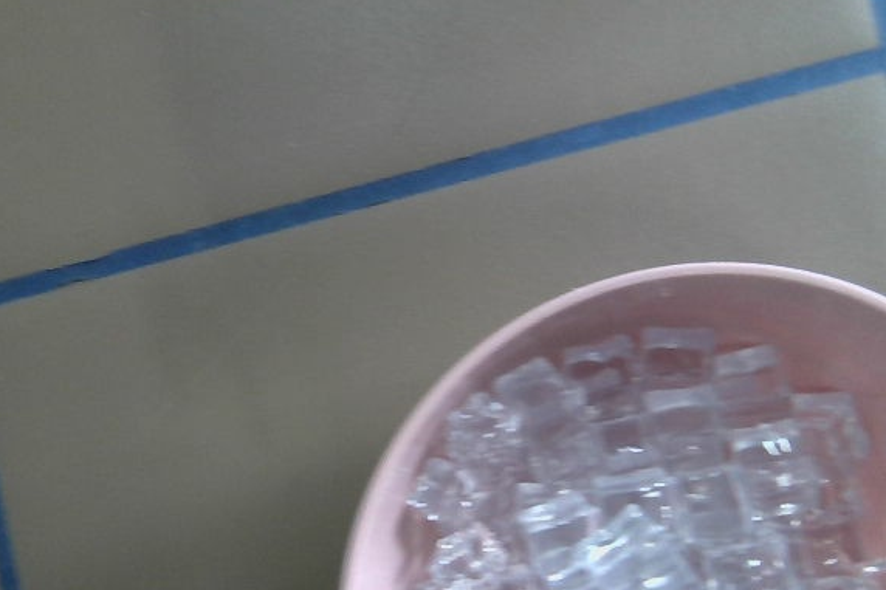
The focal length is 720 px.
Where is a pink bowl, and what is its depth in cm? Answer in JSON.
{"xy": [827, 324], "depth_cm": 20.9}
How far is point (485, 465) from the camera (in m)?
0.243
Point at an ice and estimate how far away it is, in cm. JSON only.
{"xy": [676, 352], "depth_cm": 24.4}
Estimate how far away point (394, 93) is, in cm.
29.9
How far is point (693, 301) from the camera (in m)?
0.217
